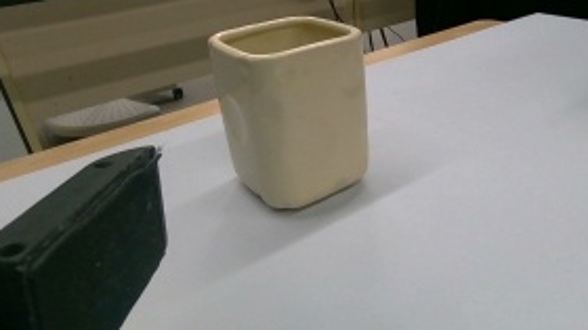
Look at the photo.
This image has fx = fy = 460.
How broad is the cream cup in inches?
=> 3.7 inches
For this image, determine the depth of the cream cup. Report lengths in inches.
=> 10.4 inches
